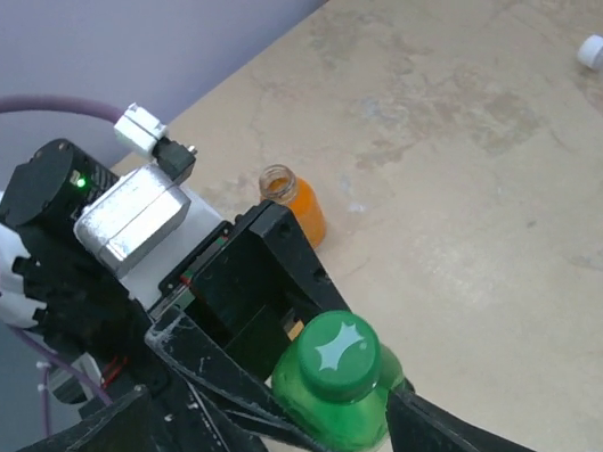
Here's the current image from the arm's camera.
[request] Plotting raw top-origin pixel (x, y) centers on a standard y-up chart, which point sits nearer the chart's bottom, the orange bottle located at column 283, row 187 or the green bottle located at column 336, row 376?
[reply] the orange bottle
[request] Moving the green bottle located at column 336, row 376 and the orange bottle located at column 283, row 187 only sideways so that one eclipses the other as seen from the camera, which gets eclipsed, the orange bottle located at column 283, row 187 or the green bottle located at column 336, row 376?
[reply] the orange bottle
